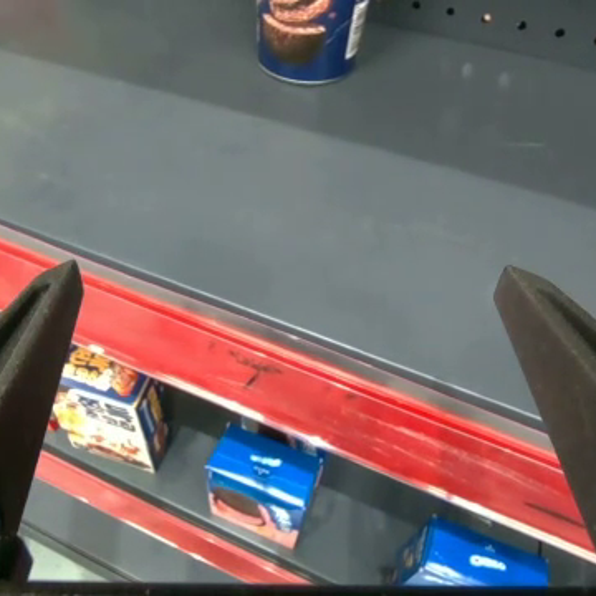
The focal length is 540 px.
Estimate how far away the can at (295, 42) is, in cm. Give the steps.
True size ≈ 7.1 cm
Opposite edges: (257, 42), (358, 42)
Size in pixels = 358 − 257 = 101 px
Distance from the camera = focal length × true size ÷ size in pixels = 540 × 7.1 ÷ 101 = 38.0 cm
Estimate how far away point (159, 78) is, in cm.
36.6
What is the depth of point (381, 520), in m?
0.562
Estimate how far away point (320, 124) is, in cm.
34.9
